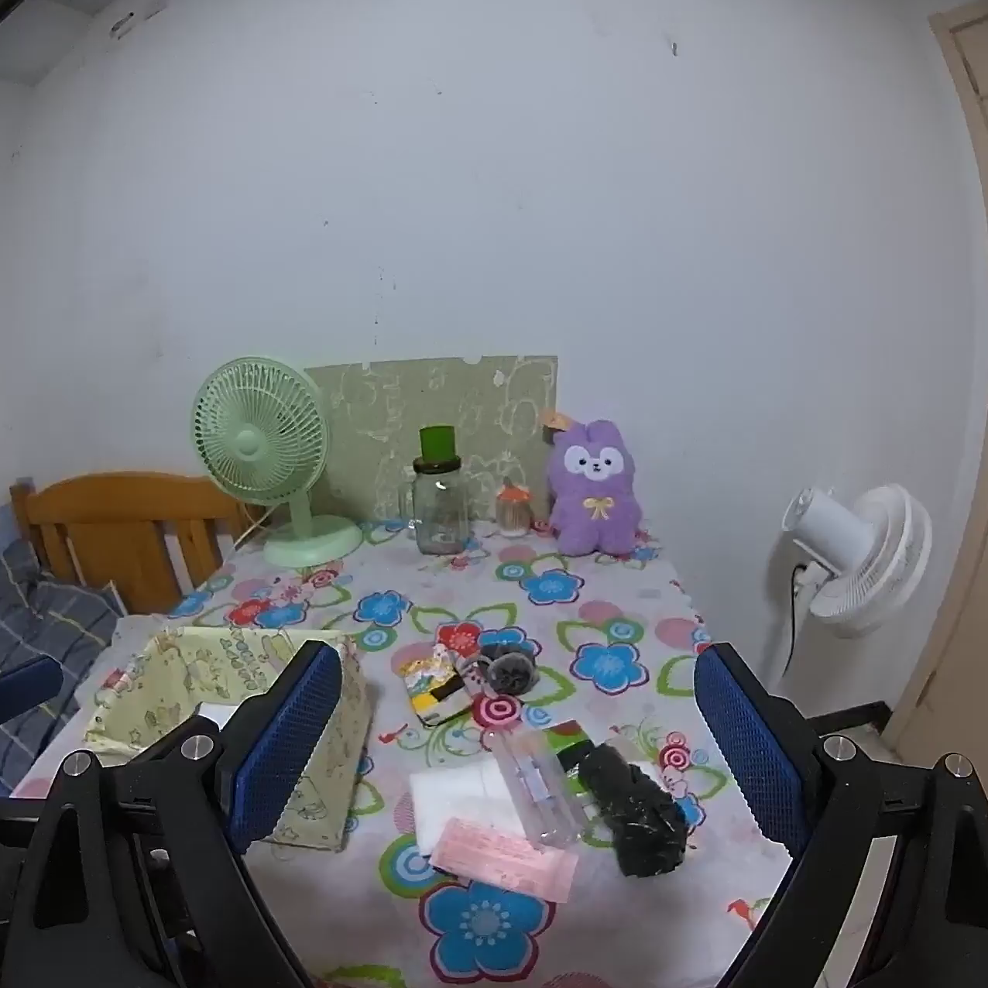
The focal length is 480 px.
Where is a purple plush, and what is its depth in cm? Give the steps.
Location: (594, 490)
Edge pixels: (551, 491), (633, 487)
Size in pixels = √((633 − 551)² + (491 − 487)²) = 82 px
True size ≈ 12.6 cm
Depth = focal length × true size ÷ size in pixels = 480 × 12.6 ÷ 82 = 73.8 cm
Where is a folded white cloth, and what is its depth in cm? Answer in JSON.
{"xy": [457, 792], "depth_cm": 30.2}
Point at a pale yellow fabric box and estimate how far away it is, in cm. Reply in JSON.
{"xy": [156, 707], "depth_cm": 30.5}
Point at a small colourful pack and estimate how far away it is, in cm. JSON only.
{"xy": [430, 684], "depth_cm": 40.8}
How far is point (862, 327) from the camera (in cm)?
70.0
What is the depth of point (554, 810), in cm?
27.4
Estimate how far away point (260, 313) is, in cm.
71.2
